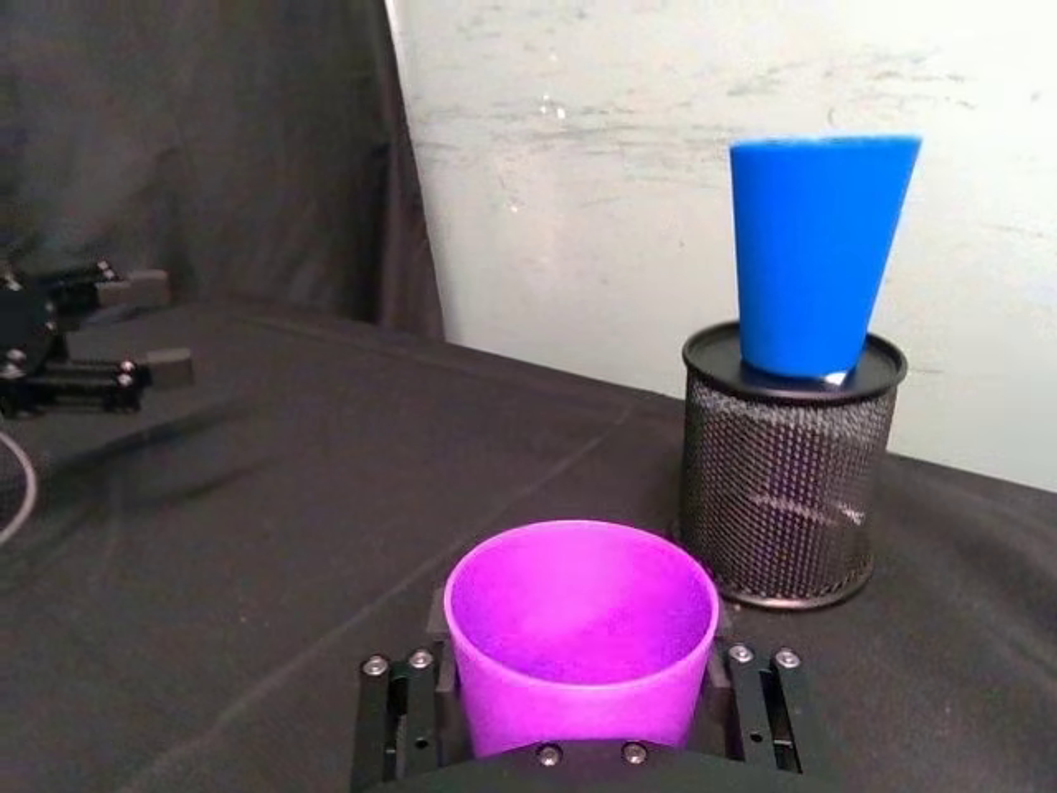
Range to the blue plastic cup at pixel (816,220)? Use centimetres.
21.5 cm
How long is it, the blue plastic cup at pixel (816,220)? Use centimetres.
8.4 cm
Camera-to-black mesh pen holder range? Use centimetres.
24.2 cm
